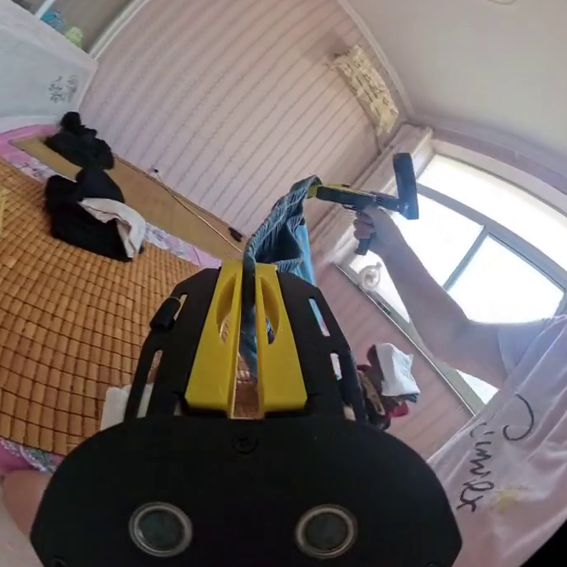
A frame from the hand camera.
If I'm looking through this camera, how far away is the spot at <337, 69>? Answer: 155.3 centimetres
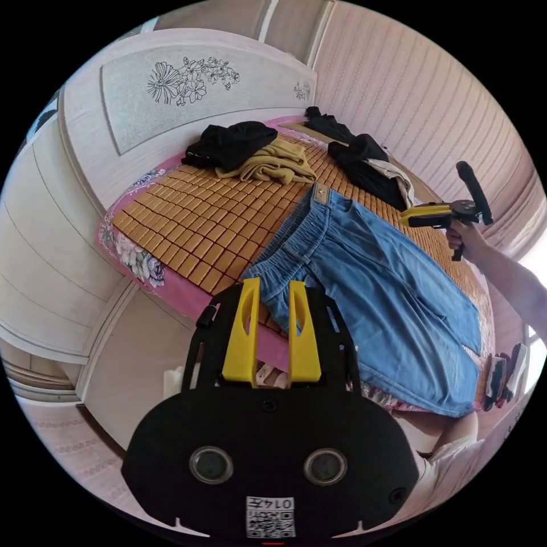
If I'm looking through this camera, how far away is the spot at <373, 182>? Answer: 49.7 centimetres
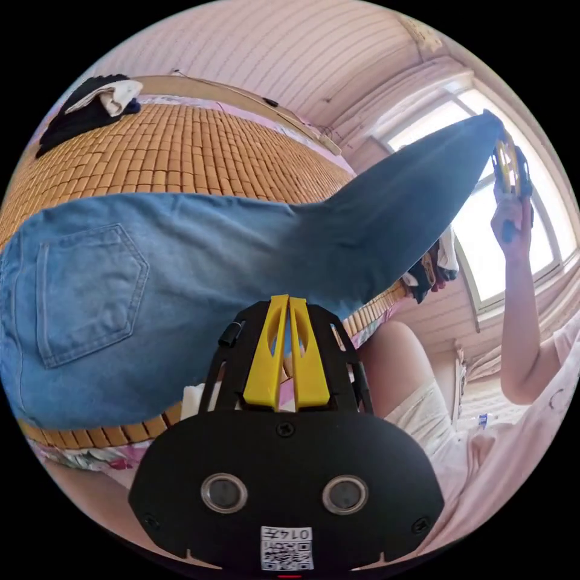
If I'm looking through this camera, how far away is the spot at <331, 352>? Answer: 7.9 centimetres
